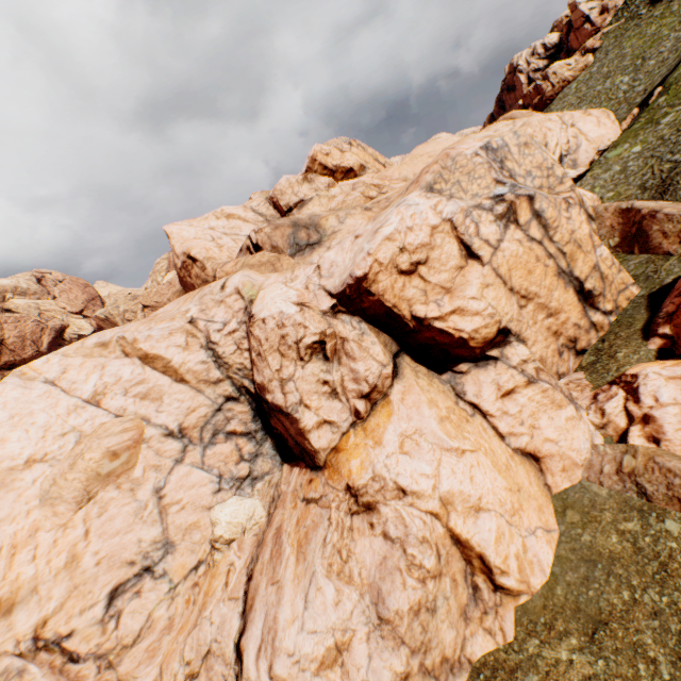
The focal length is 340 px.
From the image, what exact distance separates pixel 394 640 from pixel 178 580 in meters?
15.3

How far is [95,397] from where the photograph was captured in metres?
23.4

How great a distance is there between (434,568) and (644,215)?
1140 inches

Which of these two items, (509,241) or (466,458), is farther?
(509,241)

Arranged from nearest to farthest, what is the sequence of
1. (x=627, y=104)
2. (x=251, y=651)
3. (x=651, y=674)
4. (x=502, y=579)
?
(x=651, y=674) < (x=502, y=579) < (x=251, y=651) < (x=627, y=104)

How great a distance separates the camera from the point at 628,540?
44.6ft

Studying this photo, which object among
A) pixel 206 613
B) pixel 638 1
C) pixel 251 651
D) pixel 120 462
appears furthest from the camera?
pixel 638 1

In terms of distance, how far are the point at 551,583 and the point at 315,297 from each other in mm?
18312

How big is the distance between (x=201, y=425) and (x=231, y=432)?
7.01 feet

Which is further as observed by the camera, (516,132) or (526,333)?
(516,132)

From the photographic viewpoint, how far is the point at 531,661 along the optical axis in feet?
40.3

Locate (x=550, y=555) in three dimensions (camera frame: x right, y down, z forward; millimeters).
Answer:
(9036, 9265, 14641)

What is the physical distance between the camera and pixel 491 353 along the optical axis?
19.5 meters

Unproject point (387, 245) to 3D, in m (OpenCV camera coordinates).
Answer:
(2.56, -5.14, 18.39)

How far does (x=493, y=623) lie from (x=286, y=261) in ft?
82.8

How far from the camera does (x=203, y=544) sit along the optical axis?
21.9 meters

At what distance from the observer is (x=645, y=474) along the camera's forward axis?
14773 millimetres

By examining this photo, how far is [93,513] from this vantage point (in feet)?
69.7

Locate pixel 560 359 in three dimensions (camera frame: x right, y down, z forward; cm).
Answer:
(1391, 118, 2156)

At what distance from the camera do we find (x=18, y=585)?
61.5 feet

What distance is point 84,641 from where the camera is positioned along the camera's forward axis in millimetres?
19094

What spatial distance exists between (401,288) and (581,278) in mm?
12280

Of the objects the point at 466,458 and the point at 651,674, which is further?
the point at 466,458
